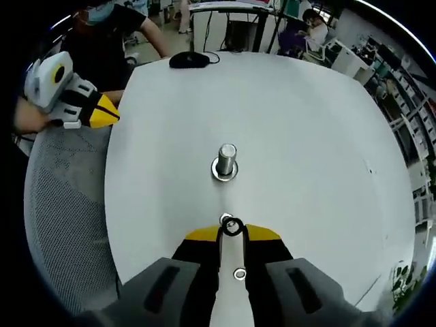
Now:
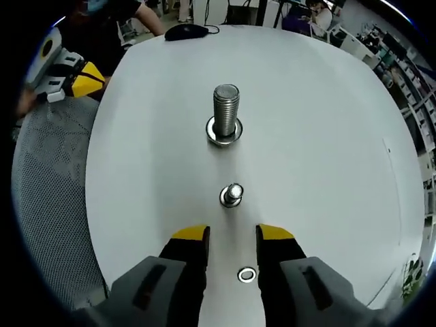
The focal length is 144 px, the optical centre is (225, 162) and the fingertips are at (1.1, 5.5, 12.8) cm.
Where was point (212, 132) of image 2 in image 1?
[215, 170]
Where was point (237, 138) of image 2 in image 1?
[234, 176]
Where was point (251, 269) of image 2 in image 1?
[243, 269]
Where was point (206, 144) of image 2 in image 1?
[210, 178]
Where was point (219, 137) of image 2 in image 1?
[220, 175]
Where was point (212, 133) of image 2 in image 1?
[215, 171]
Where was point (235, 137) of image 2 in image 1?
[232, 175]
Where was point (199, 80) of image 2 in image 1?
[202, 111]
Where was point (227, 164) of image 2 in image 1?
[225, 195]
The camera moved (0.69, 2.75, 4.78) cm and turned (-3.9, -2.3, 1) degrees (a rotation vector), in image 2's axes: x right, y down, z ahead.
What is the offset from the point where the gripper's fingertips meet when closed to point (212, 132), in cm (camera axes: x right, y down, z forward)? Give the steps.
Same point in image 1: (215, 170)
Lens distortion: small
With the camera's turn undone = (215, 170) rotated by (3.9, 2.3, -1) degrees = (221, 160)
Shift in y = 160 - 132 = 28 px
Pixels from centre = 160 - 162 = -2 px
Depth = (focal length · move down - pixels from centre · move ahead) / shift = (144 · 2.75 - (-2) · 4.78) / 28 = (396 - (-9.56)) / 28 = 405.56 / 28 = 14.5 cm
Right of the camera = (x - centre x) · depth / focal length = (212 - 225) · 14.5 / 144 = -1.3 cm
Down from the camera = (y - centre y) · depth / focal length = (132 - 162) · 14.5 / 144 = -3.0 cm
From the fingertips = (right, down, depth) - fingertips = (-1.3, -3.0, 14.5) - (1.1, 5.5, 12.8) = (-2.4, -8.5, 1.7) cm
Between the fingers? no
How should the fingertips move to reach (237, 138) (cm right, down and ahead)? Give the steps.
Same point in image 1: (234, 176)
Lens distortion: small
With the camera's turn undone = (234, 176) rotated by (3.9, 2.3, -1) degrees = (240, 166)
Shift in y = 166 - 138 = 28 px
Pixels from centre = 166 - 162 = 4 px
Depth = (focal length · move down - pixels from centre · move ahead) / shift = (144 · 2.75 - 4 · 4.78) / 28 = (396 - 19.12) / 28 = 376.88 / 28 = 13.5 cm
Right of the camera = (x - centre x) · depth / focal length = (237 - 225) · 13.5 / 144 = 1.1 cm
Down from the camera = (y - centre y) · depth / focal length = (138 - 162) · 13.5 / 144 = -2.2 cm
From the fingertips = (right, down, depth) - fingertips = (1.1, -2.2, 13.5) - (1.1, 5.5, 12.8) = (0.0, -7.7, 0.7) cm
Between the fingers? no
